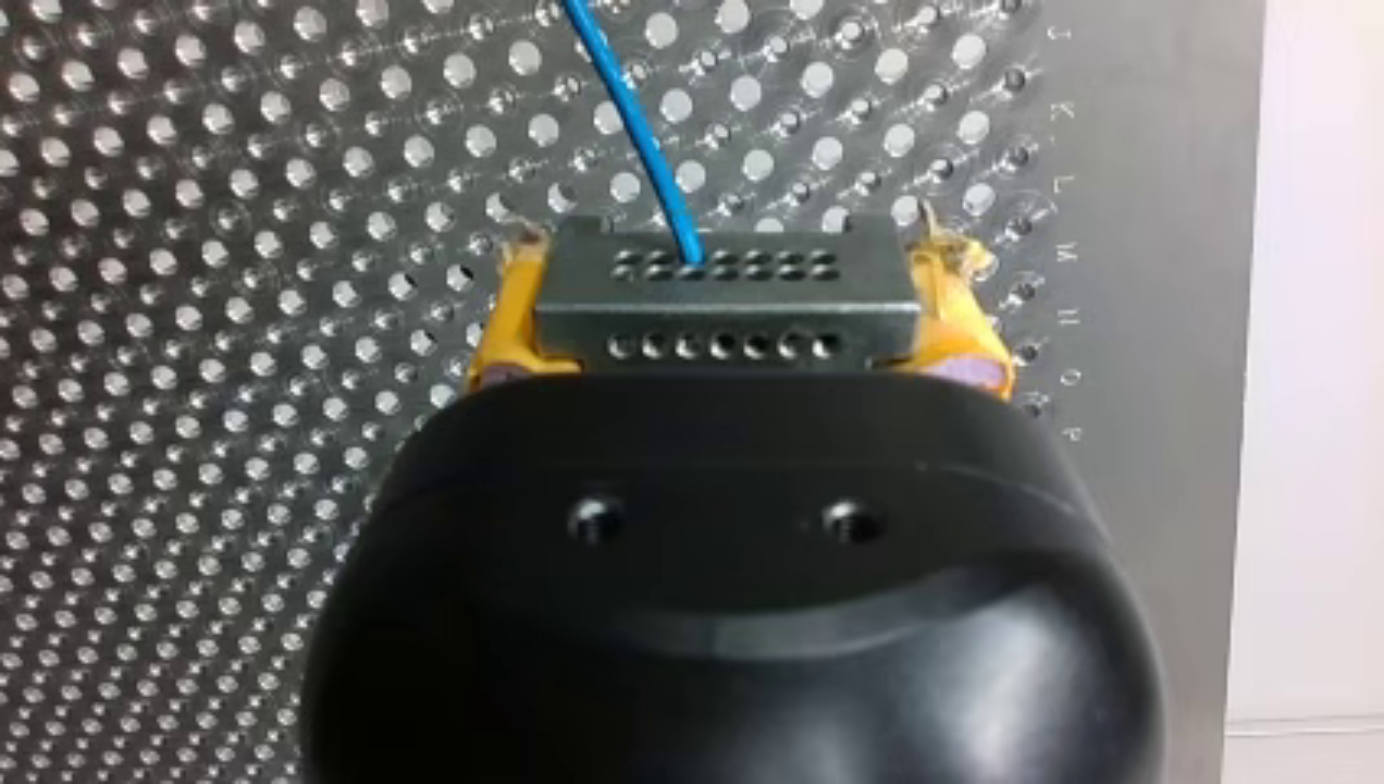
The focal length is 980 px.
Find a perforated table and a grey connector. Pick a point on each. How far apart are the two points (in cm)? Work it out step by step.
Perforated table: pixel (246, 328), depth ≈ 33.5 cm
Grey connector: pixel (726, 285), depth ≈ 12.4 cm
Offset across the image ≈ 15.6 cm
Depth offset = 33.5 - 12.4 = 21.1 cm
Distance = √(offset across the image² + depth offset²) = √(15.6² + 21.1²) = 26.2 cm
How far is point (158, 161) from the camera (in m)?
0.311
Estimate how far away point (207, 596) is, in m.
0.398
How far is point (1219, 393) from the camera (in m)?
0.296
